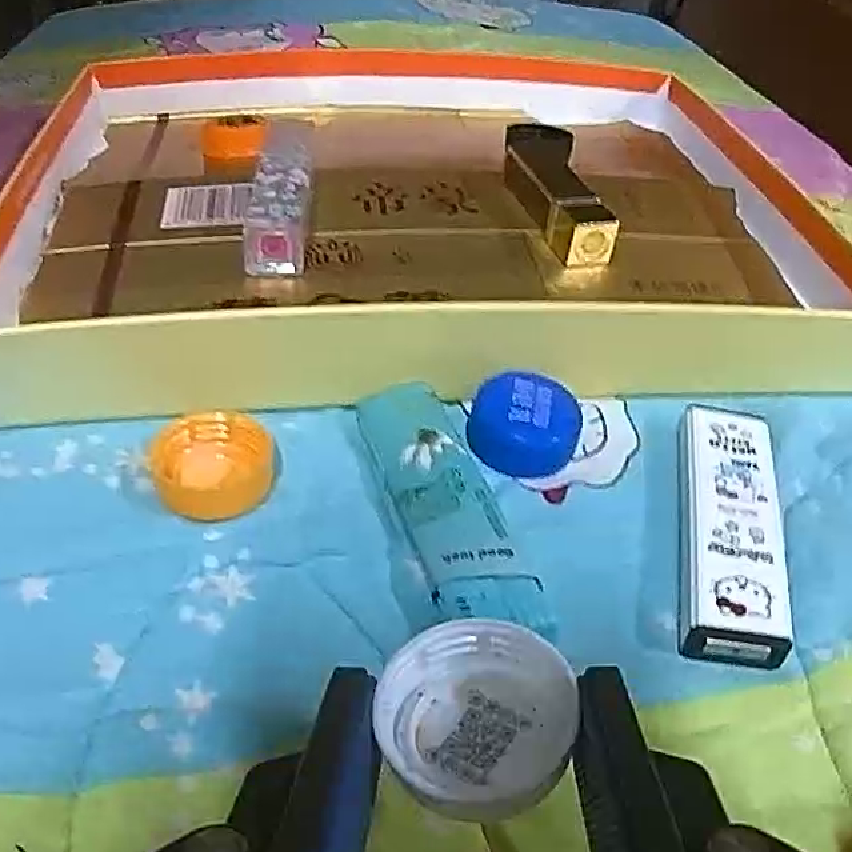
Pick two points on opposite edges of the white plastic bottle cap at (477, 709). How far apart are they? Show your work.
True span ≈ 3.1 cm
Edges: (446, 818), (503, 621)
Apparent span = √((503 - 446)² + (818 - 621)²) = 205 px
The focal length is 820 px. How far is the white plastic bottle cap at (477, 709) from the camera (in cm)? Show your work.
Depth = focal length × true span / apparent span = 820 × 3.1 / 205 = 12.4 cm
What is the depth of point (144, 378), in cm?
20.1
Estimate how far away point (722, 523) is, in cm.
19.7
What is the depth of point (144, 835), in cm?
13.6
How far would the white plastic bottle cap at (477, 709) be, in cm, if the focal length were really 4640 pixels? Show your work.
Depth = focal length × true span / apparent span = 4640 × 3.1 / 205 = 70.2 cm
